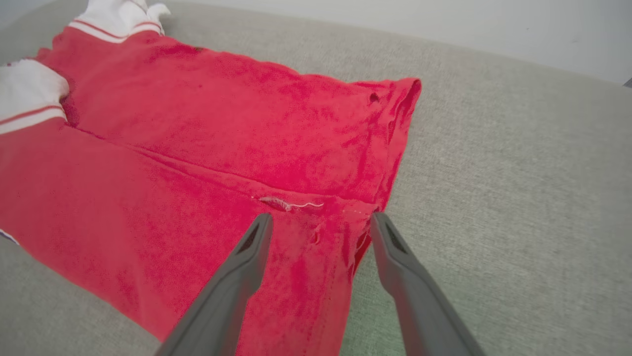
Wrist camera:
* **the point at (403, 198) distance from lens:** 166 mm
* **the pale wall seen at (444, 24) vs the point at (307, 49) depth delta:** 124 mm
